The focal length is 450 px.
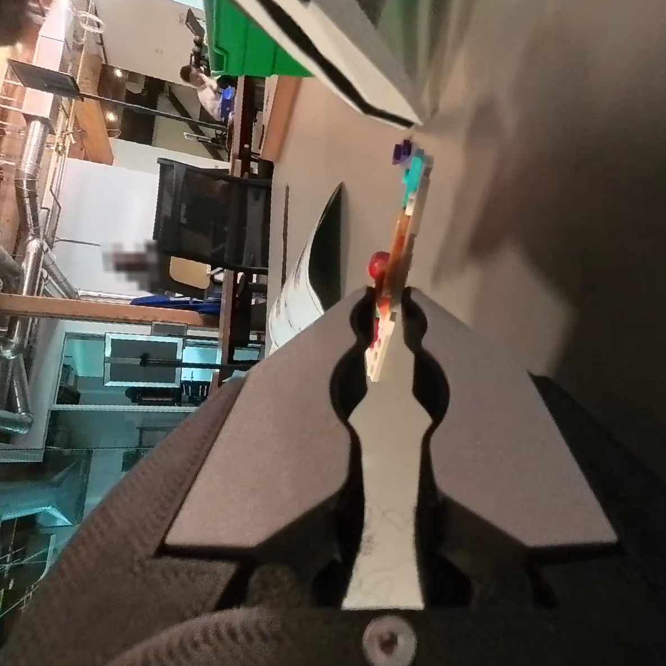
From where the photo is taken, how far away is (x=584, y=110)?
0.358 feet

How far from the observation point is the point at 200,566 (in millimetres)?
64

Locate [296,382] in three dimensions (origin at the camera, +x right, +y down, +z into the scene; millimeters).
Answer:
(-7, 11, 96)

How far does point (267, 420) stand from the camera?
87 millimetres

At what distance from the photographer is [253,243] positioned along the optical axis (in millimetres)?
2246

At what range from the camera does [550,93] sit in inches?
4.84

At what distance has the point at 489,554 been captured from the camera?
2.53 inches

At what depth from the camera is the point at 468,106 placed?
0.550ft

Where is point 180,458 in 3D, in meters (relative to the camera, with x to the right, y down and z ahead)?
(-0.025, 0.022, 0.081)

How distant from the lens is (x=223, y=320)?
2.50 m

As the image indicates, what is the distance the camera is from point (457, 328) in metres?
0.11
